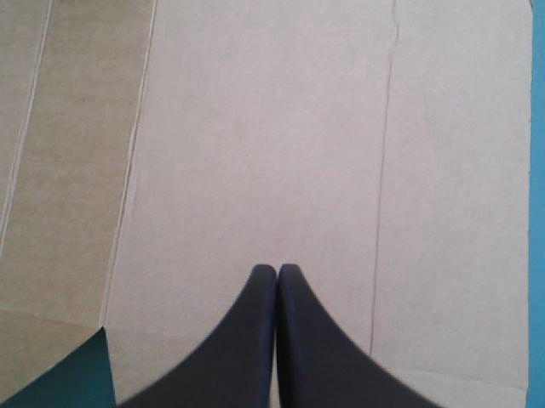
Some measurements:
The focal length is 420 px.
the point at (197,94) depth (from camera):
33.1cm
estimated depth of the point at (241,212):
31.2cm
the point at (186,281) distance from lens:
30.6cm
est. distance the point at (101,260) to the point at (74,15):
20.4cm
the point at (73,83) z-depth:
34.2cm
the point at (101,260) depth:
31.4cm
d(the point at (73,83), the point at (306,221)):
21.7cm
